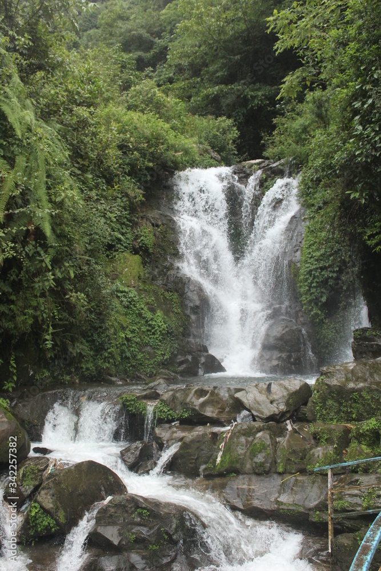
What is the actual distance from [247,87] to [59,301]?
17932 millimetres

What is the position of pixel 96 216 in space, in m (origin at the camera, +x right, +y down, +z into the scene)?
(-2.49, -1.82, 10.52)

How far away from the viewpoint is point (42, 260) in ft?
25.4

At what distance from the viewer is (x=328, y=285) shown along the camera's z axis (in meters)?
11.9

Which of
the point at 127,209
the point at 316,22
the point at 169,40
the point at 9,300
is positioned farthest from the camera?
the point at 169,40

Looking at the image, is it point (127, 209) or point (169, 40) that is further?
point (169, 40)

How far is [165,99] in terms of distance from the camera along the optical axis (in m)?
18.4

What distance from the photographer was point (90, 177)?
1105cm

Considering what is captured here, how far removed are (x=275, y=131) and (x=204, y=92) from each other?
5.48m

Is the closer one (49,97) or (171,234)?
(49,97)

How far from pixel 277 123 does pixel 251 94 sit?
3268 mm

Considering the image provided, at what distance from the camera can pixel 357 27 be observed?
828 centimetres

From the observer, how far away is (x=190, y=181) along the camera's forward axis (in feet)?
52.5

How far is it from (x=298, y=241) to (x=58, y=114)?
8.39 m

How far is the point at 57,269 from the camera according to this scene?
8.12 meters

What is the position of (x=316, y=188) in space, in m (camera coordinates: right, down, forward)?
(3.28, -2.53, 10.34)

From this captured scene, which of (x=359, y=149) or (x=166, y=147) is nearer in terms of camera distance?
(x=359, y=149)

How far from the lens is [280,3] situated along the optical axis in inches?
792

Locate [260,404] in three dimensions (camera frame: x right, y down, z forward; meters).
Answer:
(1.19, 2.03, 6.80)

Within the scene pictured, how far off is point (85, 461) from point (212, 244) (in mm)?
10092

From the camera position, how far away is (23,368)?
823 cm

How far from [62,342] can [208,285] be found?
5.89 meters

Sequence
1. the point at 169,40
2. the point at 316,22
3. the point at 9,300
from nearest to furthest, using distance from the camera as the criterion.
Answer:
the point at 9,300, the point at 316,22, the point at 169,40
